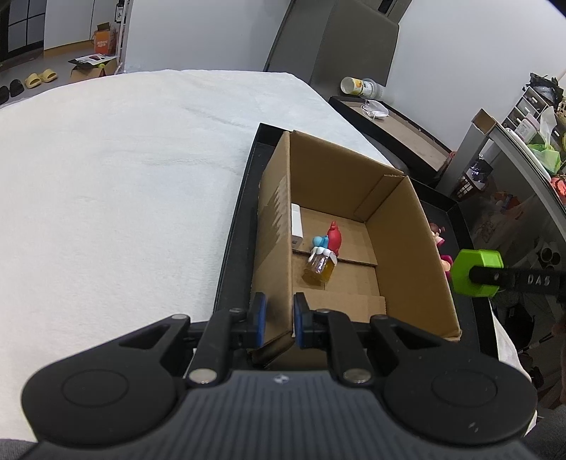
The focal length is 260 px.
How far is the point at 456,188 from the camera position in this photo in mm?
624

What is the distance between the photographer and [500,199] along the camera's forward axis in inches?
23.63

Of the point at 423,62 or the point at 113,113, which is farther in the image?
the point at 423,62

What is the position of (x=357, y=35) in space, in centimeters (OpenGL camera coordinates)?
(27.4, 71.1, -71.1)

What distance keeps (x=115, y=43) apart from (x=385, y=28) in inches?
72.40

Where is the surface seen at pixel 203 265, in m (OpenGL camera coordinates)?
(-0.075, -0.029, -0.251)

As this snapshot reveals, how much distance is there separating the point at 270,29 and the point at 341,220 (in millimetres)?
1621

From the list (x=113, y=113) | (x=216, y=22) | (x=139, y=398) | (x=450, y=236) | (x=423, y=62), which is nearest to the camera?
(x=139, y=398)

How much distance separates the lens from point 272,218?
0.214 m

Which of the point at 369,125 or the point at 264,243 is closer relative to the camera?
the point at 264,243

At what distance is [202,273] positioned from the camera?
0.245 metres

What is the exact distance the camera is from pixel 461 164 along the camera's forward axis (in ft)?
1.611

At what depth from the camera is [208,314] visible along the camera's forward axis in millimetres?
223

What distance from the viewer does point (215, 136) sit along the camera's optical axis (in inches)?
15.25

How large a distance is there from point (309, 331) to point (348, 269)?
0.212 metres

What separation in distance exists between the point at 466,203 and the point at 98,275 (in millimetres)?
967

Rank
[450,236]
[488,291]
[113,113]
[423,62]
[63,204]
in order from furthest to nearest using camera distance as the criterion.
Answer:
[423,62] > [450,236] > [113,113] > [63,204] > [488,291]

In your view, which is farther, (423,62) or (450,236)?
(423,62)

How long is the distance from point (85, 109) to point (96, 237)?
298 mm

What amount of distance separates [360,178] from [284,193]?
0.438 feet

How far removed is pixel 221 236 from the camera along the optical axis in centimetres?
27.9

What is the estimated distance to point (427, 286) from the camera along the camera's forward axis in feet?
0.742

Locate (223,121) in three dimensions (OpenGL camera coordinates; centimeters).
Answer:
(-10.0, 19.8, -42.1)
